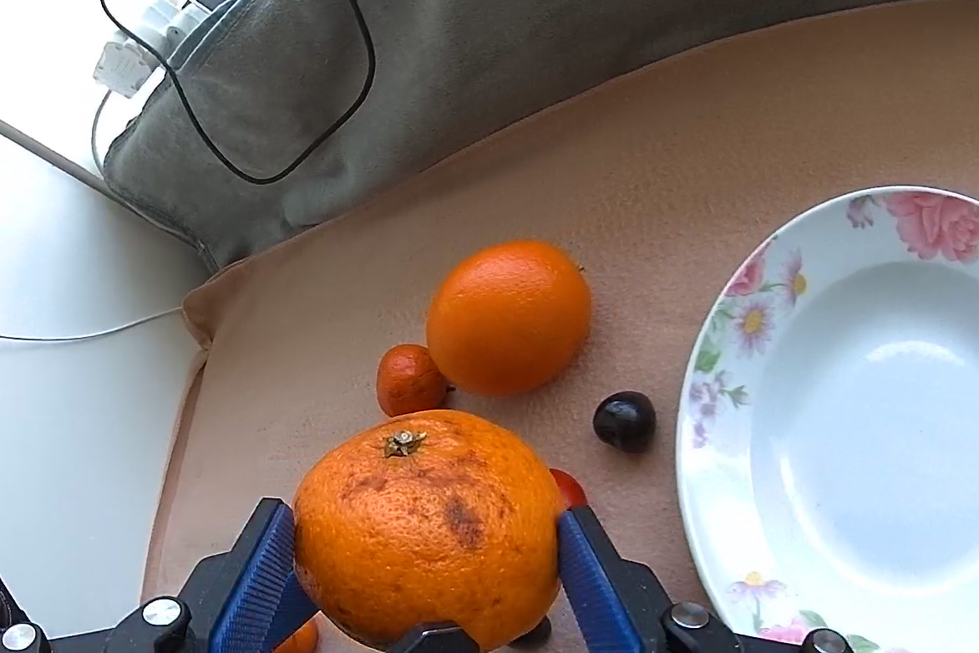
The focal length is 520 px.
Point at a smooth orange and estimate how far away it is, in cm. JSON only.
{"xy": [508, 318], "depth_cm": 20.1}
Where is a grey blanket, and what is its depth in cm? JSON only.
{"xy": [499, 3], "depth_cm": 21.3}
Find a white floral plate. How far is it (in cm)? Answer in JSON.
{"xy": [734, 388], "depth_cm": 15.3}
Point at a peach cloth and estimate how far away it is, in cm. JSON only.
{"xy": [707, 130], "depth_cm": 21.6}
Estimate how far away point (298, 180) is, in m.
0.390
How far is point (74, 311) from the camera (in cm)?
41.0
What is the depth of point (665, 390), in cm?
19.4
